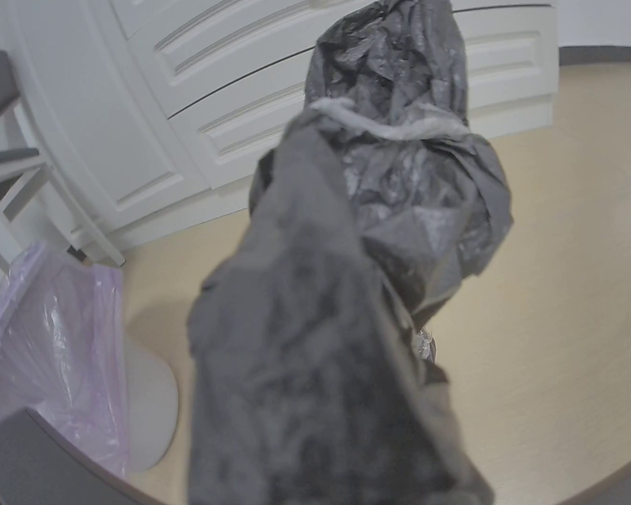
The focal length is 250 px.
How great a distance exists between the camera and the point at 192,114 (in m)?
0.422

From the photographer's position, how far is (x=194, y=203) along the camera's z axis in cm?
60.2

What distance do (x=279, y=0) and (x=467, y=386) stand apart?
55.8 cm

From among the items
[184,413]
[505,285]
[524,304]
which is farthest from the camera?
[184,413]

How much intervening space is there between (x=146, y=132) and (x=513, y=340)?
71.1cm

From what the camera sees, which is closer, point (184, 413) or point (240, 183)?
point (184, 413)

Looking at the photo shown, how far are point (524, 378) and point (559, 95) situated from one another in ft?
2.732

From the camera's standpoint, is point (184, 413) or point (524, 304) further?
point (184, 413)

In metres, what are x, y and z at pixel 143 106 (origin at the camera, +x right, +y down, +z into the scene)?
(-0.373, -0.281, 0.410)

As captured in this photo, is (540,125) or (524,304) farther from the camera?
(540,125)

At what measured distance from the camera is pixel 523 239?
24.5cm

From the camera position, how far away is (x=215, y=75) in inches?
14.38

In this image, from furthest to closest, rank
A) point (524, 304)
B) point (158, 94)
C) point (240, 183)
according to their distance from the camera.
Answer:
1. point (240, 183)
2. point (158, 94)
3. point (524, 304)

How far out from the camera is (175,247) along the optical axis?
2.043 feet

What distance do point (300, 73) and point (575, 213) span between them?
1.599 feet

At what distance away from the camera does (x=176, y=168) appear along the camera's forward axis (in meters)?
0.517

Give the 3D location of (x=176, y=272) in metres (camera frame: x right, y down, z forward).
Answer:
(-0.311, 0.050, 0.530)

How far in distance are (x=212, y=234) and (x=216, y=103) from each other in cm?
29.8

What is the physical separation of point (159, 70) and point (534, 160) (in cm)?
72.8

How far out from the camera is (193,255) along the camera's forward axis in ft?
1.808

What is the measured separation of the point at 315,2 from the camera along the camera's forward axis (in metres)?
0.265

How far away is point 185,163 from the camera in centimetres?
50.5

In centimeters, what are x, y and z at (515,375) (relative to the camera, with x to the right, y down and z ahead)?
(17.4, 12.0, 16.9)
